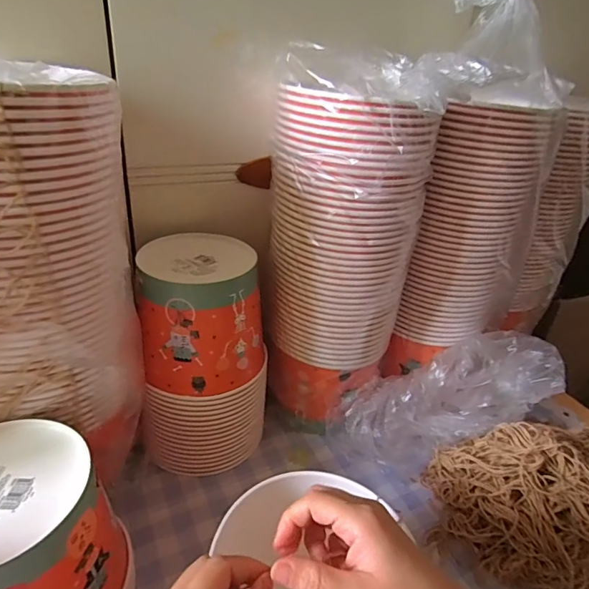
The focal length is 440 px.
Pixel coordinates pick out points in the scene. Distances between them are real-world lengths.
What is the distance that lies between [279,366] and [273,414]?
98mm

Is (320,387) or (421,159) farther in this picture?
(320,387)

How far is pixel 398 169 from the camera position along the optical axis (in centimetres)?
40.9

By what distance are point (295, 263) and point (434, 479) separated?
1.087ft

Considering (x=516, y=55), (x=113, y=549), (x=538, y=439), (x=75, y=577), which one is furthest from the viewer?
(x=538, y=439)

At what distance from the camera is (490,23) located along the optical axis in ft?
1.638

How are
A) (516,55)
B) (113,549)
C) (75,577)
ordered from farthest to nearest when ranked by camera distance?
(516,55) > (113,549) > (75,577)

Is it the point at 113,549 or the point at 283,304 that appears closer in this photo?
the point at 113,549

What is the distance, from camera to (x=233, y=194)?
54.6cm

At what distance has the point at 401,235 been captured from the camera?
0.458m

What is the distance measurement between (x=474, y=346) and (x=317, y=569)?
0.370 meters

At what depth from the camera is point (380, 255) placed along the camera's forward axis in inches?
18.27

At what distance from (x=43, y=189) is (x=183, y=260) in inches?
7.72

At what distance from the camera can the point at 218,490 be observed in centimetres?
53.3

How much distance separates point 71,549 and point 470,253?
1.620 feet

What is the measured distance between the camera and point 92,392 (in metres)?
0.394

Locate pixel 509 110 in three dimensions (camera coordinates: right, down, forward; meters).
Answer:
(0.220, -0.189, 0.447)

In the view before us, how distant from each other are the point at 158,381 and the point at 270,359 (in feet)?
0.486

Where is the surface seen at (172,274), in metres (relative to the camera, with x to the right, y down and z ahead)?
(-0.129, -0.021, 0.464)

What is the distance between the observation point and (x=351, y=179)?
1.362 feet

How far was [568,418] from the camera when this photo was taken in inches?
27.96

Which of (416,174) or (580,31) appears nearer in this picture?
(416,174)

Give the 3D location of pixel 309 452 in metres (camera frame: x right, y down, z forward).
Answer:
(0.020, 0.211, 0.590)
